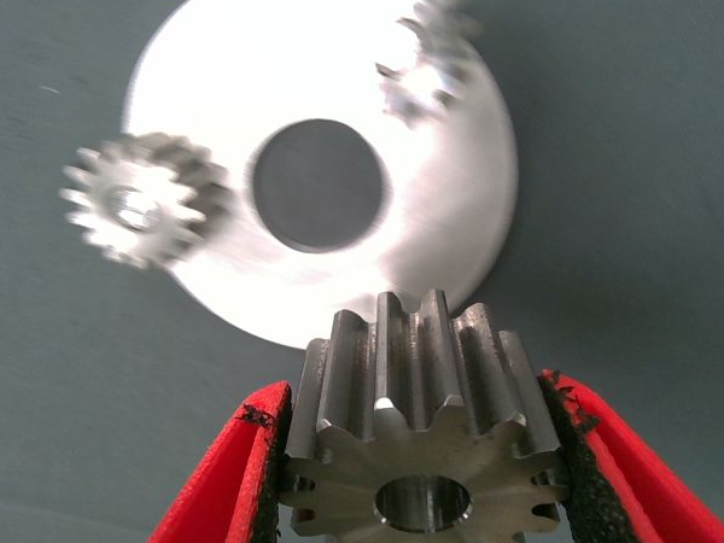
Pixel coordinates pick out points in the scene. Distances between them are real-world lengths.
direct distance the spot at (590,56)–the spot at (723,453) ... 19 centimeters.
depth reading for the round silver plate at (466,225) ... 16 centimeters.
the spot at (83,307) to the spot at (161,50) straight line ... 11 centimeters.
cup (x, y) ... No cup in view.
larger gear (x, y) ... (424,454)
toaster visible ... No.
